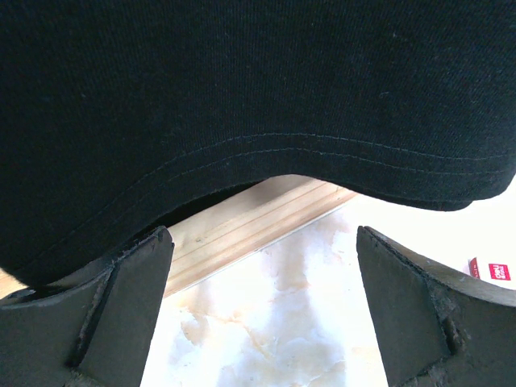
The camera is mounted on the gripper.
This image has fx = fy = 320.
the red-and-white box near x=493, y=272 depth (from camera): 19 centimeters
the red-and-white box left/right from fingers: 14 centimeters to the right
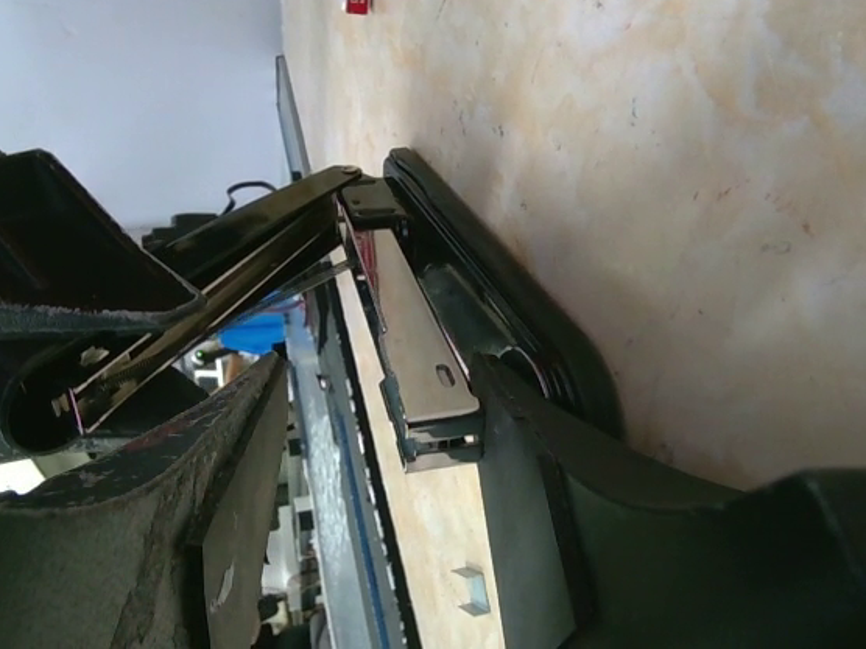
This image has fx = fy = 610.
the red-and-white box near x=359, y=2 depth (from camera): 27 centimeters
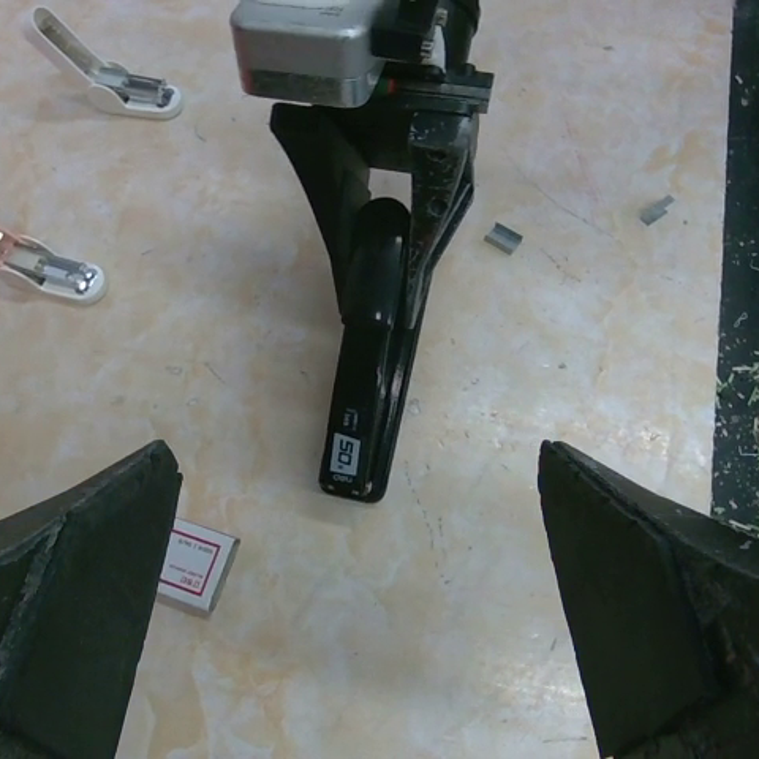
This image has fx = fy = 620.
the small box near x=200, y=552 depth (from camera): 32 centimeters
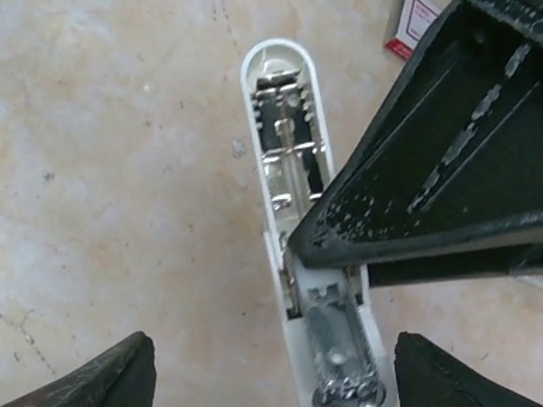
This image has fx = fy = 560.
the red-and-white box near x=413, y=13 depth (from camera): 33 centimeters
